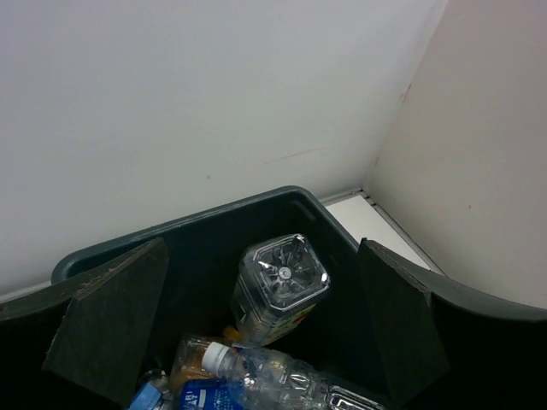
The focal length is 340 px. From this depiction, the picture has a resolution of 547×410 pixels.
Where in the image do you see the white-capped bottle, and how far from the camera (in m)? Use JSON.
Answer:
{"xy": [273, 376], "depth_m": 0.406}

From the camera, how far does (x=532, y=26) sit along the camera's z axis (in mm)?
566

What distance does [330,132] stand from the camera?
29.38 inches

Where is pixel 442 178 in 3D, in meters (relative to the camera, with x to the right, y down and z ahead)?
(0.392, -0.062, 0.789)

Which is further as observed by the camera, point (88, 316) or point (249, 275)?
point (249, 275)

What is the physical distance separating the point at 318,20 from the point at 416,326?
0.55m

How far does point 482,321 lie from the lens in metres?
0.06

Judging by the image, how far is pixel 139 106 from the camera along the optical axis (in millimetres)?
472

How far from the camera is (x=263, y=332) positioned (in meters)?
0.36

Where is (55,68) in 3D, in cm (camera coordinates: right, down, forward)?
(-25.8, -16.0, 38.8)

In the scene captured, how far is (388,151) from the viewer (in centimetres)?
89.9

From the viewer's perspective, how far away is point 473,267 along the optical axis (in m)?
0.78

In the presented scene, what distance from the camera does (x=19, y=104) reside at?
0.40m

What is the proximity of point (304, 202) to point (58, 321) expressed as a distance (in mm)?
322

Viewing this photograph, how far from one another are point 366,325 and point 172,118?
1.306 feet

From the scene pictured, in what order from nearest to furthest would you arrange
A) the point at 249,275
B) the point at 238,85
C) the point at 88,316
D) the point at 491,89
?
the point at 88,316 < the point at 249,275 < the point at 238,85 < the point at 491,89

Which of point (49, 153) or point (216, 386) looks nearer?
point (216, 386)
